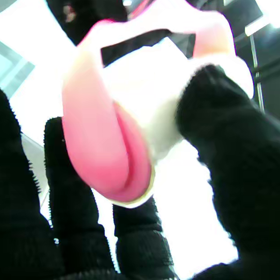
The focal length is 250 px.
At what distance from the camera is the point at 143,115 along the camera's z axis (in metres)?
0.09

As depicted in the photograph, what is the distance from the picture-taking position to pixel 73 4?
5.53 inches

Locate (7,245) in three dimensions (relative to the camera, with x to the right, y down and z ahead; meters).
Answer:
(-0.045, 0.036, 0.077)

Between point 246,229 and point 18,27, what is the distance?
71.5cm

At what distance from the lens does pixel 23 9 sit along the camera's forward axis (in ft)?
2.12

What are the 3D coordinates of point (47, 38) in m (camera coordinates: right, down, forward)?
(-0.257, -0.281, 0.655)

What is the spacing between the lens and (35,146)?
489mm

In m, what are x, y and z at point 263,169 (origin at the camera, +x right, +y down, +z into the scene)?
(0.027, 0.007, 0.059)

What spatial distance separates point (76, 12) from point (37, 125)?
41.6 cm

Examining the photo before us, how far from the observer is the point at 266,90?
125.27 inches

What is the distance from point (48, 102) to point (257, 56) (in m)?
3.57

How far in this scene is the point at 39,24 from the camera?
0.66 meters

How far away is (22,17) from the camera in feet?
2.07

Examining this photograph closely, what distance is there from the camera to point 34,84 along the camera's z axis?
21.76 inches

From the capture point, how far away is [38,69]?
58.3cm
